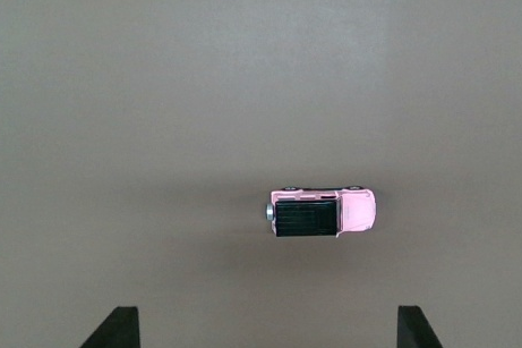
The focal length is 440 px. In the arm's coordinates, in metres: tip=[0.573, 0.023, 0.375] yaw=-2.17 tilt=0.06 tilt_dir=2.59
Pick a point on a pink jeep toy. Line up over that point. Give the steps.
Pink jeep toy: pixel (321, 212)
Where the gripper would land: (287, 153)
Offset right in the image: about 0.038 m
Offset up in the image: about -0.061 m
Image right, in the arm's axes = (cos(yaw), sin(yaw)) = (cos(-2.17), sin(-2.17)) = (-0.564, -0.826)
Image up, in the arm's axes = (-sin(yaw), cos(yaw)) = (0.826, -0.564)
Move = offset right * image right + offset up * image up = 0.038 * (-0.564, -0.826) + (-0.061) * (0.826, -0.564) = (-0.072, 0.003) m
Target = tip + move = (0.573, 0.023) + (-0.072, 0.003) = (0.501, 0.026) m
Distance to move = sqrt((-0.072)^2 + 0.003^2) = 0.072 m
Lined up before moving (within 0.02 m)? 0.072 >= 0.02, so no
